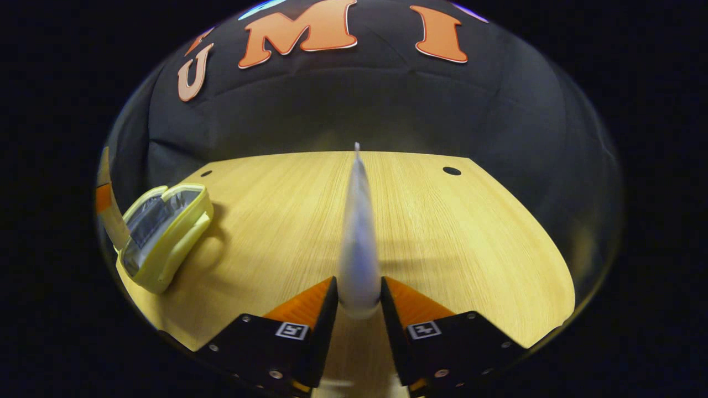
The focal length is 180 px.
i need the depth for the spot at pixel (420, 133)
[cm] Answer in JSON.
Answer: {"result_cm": 49.1}
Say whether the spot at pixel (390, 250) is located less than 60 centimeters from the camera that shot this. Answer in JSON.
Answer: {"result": true}
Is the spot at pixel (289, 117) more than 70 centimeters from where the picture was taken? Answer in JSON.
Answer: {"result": false}
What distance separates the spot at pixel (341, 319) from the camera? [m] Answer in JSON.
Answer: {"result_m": 0.148}
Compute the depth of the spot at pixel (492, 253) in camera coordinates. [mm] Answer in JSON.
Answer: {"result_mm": 201}
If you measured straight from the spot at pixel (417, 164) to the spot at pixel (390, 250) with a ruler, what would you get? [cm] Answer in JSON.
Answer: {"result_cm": 33.9}
